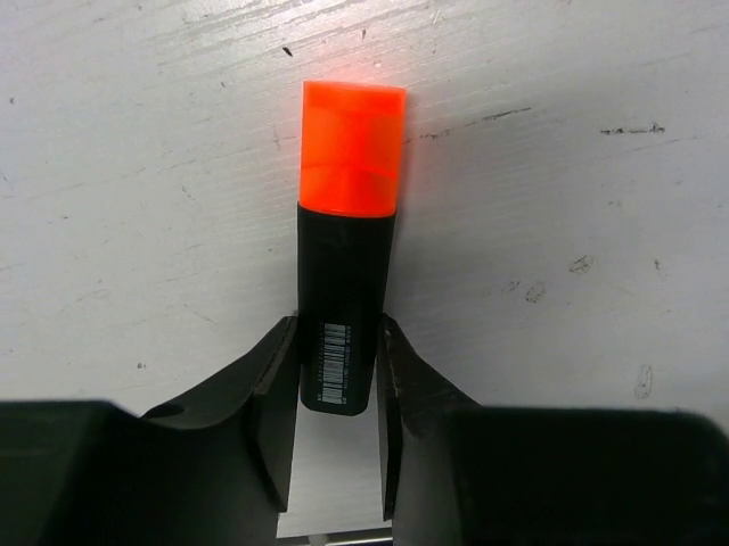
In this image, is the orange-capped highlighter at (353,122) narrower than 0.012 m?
no
